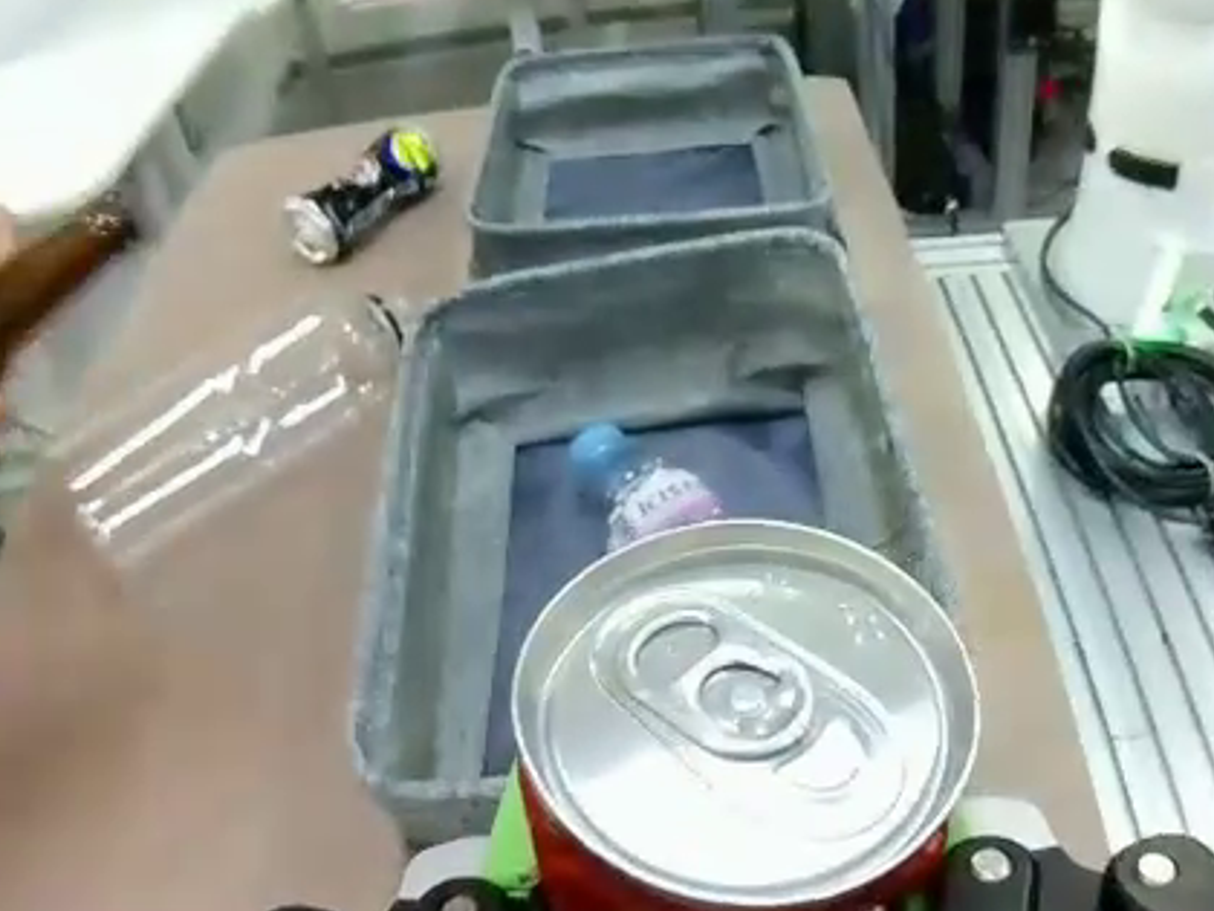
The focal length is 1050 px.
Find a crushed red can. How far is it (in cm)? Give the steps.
Position in the image: (750, 701)
Opposite edges: (535, 849), (966, 780)
Apparent span = √((966 − 535)² + (849 − 780)²) = 436 px
Actual span ≈ 4.7 cm
Distance from the camera = focal length × actual span / apparent span = 1050 × 4.7 / 436 = 11.3 cm
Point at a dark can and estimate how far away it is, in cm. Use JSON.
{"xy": [333, 221], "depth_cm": 71.4}
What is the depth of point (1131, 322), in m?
0.769
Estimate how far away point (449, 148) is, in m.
0.854
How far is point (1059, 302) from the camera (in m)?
0.833
